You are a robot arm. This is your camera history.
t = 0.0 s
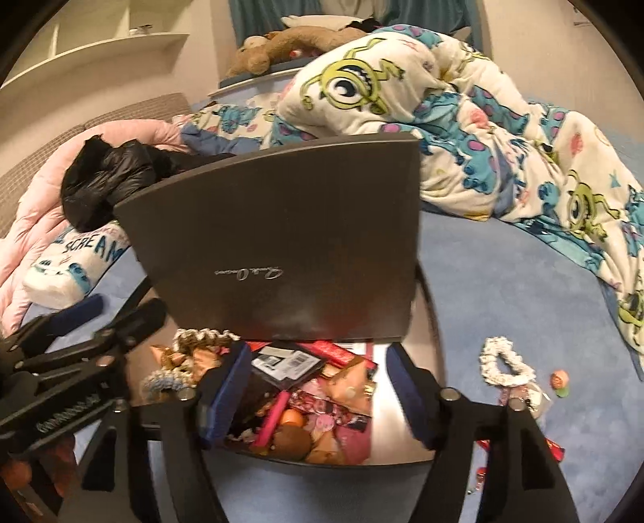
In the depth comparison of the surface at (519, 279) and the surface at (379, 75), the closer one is the surface at (519, 279).
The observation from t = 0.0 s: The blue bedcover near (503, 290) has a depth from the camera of 315 mm.
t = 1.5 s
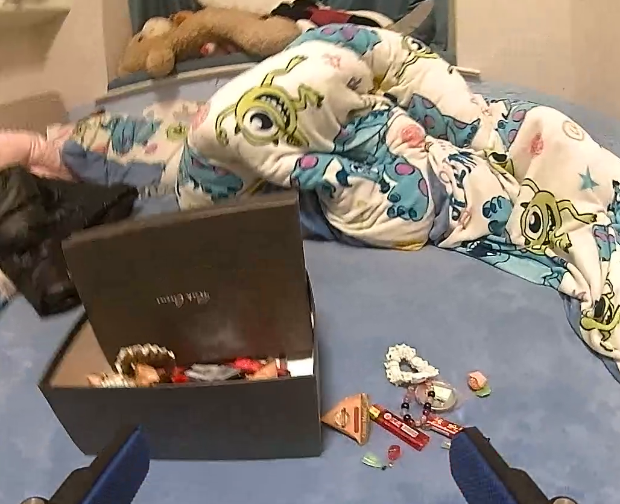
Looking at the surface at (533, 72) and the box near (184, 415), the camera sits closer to the box near (184, 415).
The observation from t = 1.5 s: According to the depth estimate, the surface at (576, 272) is 584 mm from the camera.
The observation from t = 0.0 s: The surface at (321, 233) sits 194 mm from the camera.
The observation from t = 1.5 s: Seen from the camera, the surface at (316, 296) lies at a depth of 652 mm.
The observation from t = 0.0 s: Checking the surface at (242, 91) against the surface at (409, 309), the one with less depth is the surface at (409, 309).
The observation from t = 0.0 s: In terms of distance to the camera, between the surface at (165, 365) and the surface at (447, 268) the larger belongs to the surface at (447, 268).
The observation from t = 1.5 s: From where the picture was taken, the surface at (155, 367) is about 424 mm away.
